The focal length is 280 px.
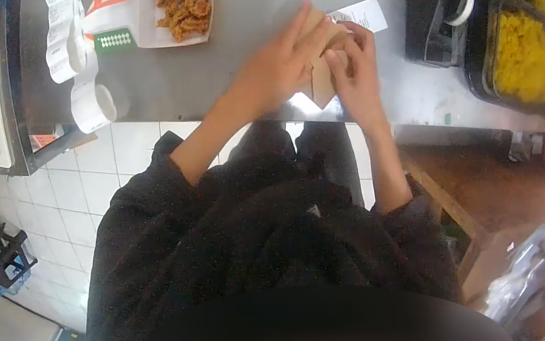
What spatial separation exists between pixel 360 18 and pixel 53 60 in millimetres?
528

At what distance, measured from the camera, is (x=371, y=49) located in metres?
0.33

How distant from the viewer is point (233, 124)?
0.34 meters

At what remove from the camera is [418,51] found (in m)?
0.37

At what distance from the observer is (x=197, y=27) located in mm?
364

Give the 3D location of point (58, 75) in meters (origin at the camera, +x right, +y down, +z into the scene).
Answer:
(-0.374, -0.154, 0.356)

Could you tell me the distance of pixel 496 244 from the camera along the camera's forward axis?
0.68 metres

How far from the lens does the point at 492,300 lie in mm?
770

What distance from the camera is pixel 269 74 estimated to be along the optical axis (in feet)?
1.08

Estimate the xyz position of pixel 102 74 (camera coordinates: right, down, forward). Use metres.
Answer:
(-0.324, -0.175, 0.434)

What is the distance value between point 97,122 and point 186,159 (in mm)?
208

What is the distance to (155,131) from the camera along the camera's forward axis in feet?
4.36

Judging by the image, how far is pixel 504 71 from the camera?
369 mm

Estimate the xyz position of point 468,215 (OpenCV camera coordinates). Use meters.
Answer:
(0.660, 0.171, 0.766)
